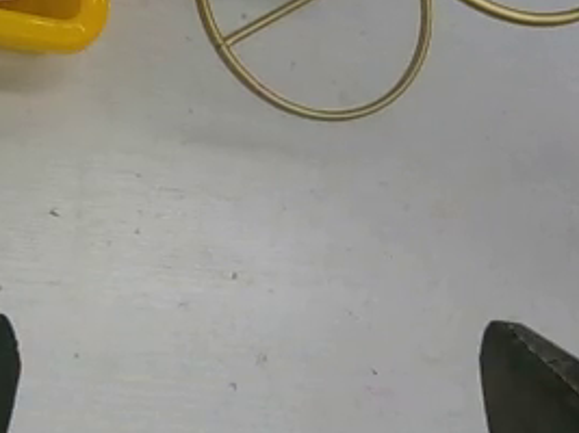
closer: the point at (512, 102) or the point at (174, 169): The point at (174, 169).
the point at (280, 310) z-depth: 44.4 cm.
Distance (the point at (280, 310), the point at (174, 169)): 9.1 cm.
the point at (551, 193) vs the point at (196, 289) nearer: The point at (196, 289).
